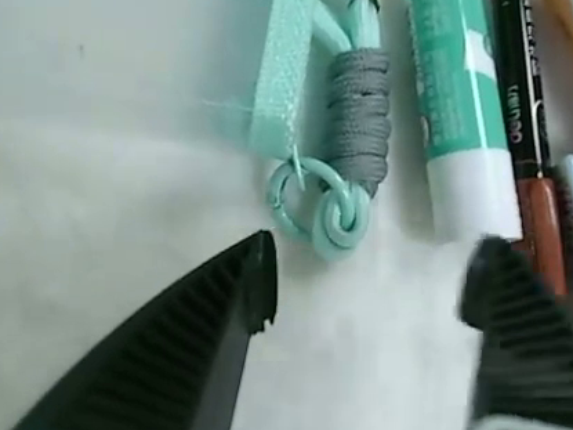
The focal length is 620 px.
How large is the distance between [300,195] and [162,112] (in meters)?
0.042

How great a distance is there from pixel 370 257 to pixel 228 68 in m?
0.062

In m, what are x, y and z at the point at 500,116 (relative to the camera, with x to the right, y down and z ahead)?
(0.052, -0.024, 0.148)

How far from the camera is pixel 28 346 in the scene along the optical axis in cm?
15.1

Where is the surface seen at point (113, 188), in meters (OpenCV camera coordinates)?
(-0.043, -0.007, 0.157)

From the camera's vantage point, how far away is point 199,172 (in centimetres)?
15.9

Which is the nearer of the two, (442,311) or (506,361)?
(506,361)

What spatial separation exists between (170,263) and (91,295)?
0.019 m

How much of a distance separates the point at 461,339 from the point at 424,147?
0.162 ft

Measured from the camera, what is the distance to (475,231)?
143 mm

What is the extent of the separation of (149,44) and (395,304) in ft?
0.302

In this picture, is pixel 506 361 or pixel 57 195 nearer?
pixel 506 361

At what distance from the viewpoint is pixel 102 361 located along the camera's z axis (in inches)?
3.80

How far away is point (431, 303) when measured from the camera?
0.507 ft

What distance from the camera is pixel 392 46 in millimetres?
164

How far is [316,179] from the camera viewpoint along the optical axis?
0.149m

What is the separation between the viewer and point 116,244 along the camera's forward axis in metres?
0.155

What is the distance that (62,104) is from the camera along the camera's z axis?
0.160m

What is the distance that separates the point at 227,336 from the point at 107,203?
65mm

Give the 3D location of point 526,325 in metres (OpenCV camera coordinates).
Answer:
(0.040, 0.019, 0.103)

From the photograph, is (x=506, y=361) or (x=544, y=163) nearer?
(x=506, y=361)
